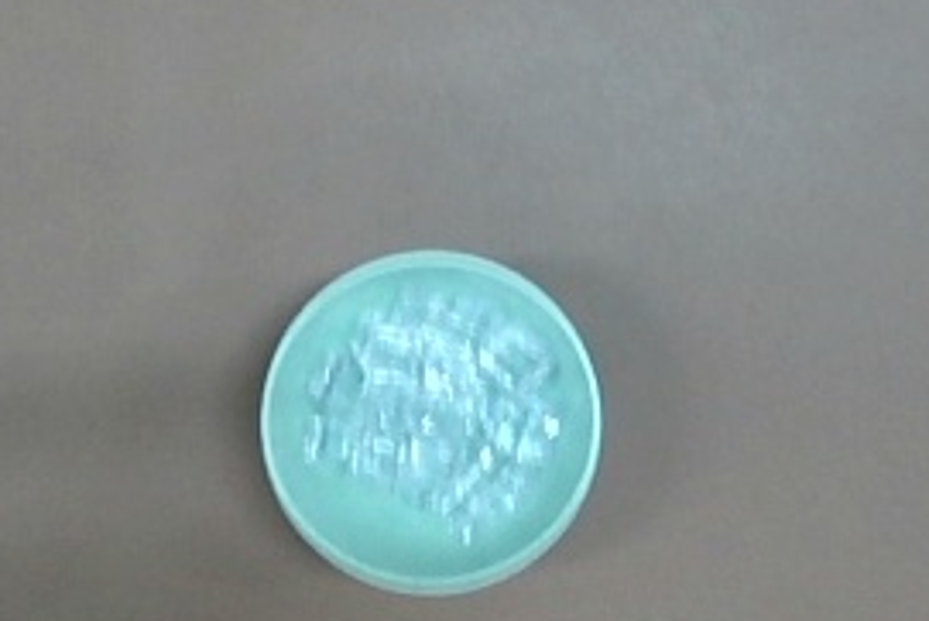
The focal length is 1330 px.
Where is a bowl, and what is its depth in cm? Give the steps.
Pixel: (437, 416)
Endpoints: (258, 423), (601, 423)
Apparent size = 601 − 258 = 343 px
Physical size ≈ 13.9 cm
Depth = focal length × physical size / apparent size = 1330 × 13.9 / 343 = 53.9 cm
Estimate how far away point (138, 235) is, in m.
0.567
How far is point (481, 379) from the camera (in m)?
0.552
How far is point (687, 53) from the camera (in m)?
0.555
